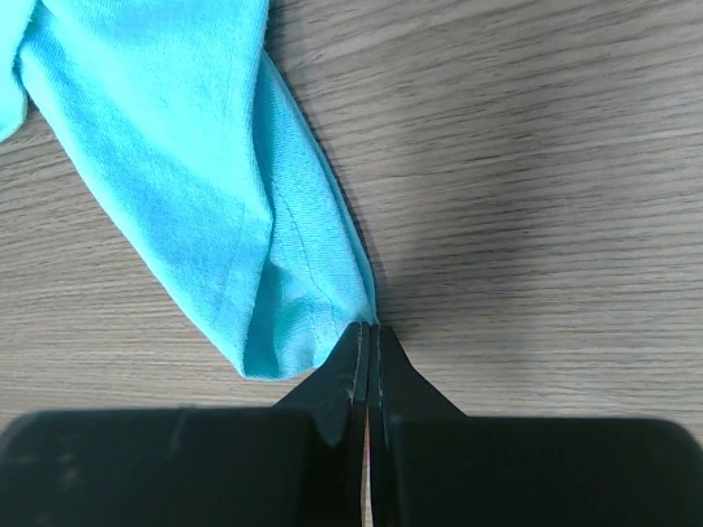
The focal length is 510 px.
**Question:** Camera-wise, the surface at x=503, y=410 or the surface at x=65, y=230, which is closer?
**Answer:** Pretty sure it's the surface at x=503, y=410.

**Question:** Based on this photo, what's the distance between the shirt near x=207, y=160 and the surface at x=361, y=322?
**Answer:** It comes to 2.4 inches.

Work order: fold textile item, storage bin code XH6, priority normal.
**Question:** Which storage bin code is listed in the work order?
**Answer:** XH6

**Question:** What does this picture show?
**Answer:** A dark two-fingered gripper is at the edge of a folded piece of bright blue fabric lying on a wood-grain surface.

**Question:** Is the surface at x=46, y=201 more in the foreground than the surface at x=361, y=322?
**Answer:** No

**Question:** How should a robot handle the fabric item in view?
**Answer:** Pinch it gently by an edge and lift slowly so it doesn't snag or slip.

**Question:** Which has the larger depth value, the shirt near x=207, y=160 or the surface at x=102, y=290?
**Answer:** The surface at x=102, y=290 is the farther one.

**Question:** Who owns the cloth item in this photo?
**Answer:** I can't tell who owns it from the photo.

